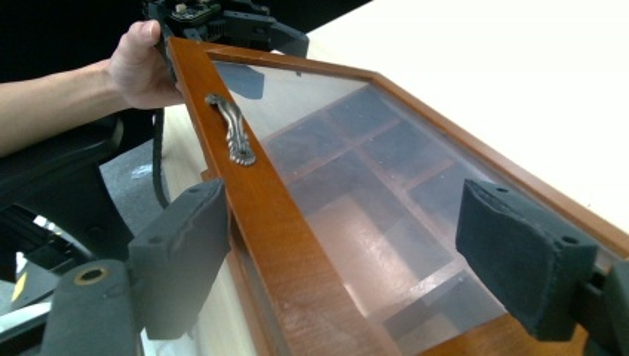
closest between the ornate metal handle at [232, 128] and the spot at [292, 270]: The spot at [292, 270]
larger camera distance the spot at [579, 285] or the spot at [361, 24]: The spot at [361, 24]
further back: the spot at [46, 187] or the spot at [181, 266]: The spot at [46, 187]
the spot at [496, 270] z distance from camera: 85 millimetres
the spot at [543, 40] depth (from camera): 380 millimetres
